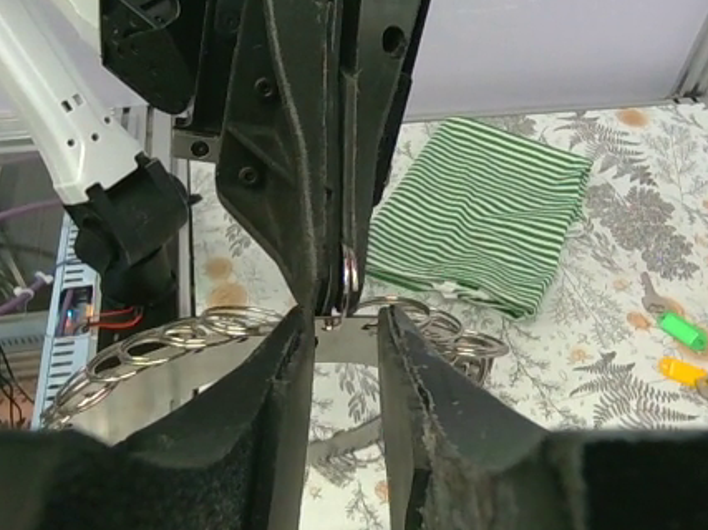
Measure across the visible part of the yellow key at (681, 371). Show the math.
Actual size: about 3.8 cm
Edges: (659, 363), (700, 379)
Size in pixels = sqrt((700 - 659)^2 + (379 - 363)^2) = 44 px
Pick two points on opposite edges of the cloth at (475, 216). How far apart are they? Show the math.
Actual size: about 18.9 cm
Edges: (395, 189), (563, 246)
Size in pixels = sqrt((563 - 395)^2 + (246 - 189)^2) = 177 px
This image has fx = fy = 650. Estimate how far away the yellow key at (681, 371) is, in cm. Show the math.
Distance from the camera = focal length * actual size / size in pixels = 650 * 3.8 / 44 = 56.1 cm
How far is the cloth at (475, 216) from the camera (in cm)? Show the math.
Distance from the camera = focal length * actual size / size in pixels = 650 * 18.9 / 177 = 69.4 cm
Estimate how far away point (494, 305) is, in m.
0.62
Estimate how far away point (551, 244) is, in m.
0.67
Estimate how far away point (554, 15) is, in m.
0.83
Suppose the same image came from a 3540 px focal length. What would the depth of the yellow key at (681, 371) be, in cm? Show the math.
Distance from the camera = focal length * actual size / size in pixels = 3540 * 3.8 / 44 = 305.7 cm
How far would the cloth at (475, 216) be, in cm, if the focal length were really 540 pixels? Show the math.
Distance from the camera = focal length * actual size / size in pixels = 540 * 18.9 / 177 = 57.7 cm
